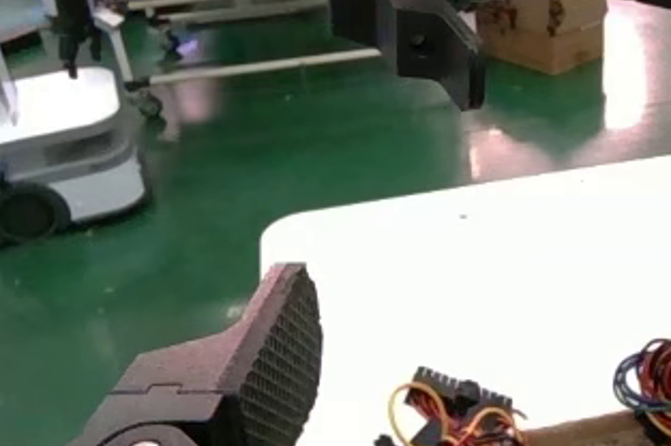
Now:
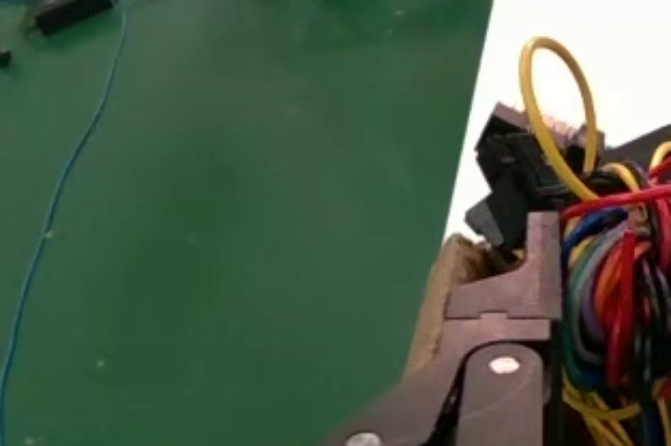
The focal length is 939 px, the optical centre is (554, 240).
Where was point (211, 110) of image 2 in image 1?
out of view
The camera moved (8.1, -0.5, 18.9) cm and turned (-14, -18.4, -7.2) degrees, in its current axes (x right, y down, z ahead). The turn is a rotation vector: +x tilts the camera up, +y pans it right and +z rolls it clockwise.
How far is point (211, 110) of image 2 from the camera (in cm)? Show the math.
In image 1: out of view, so can't triangulate
Depth ~ 210.8 cm
